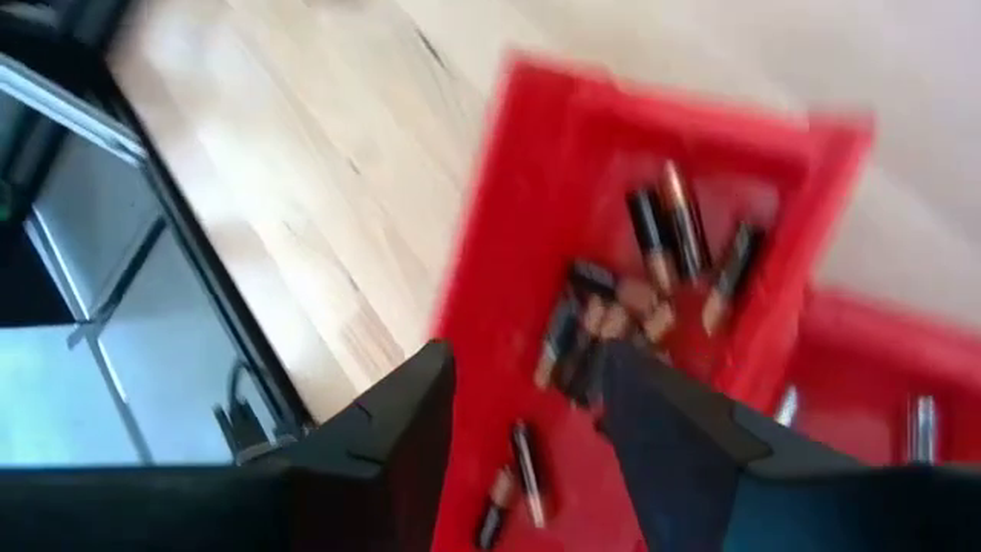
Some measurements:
Which direction, left or right, aligns the end effector with the black-and-copper battery at column 747, row 238?
A) left
B) right
Answer:
B
The black-and-copper battery at column 747, row 238: still ahead of the fingertips after they advance 0.2 meters in the direction they face?
A) Yes
B) No
Answer:
B
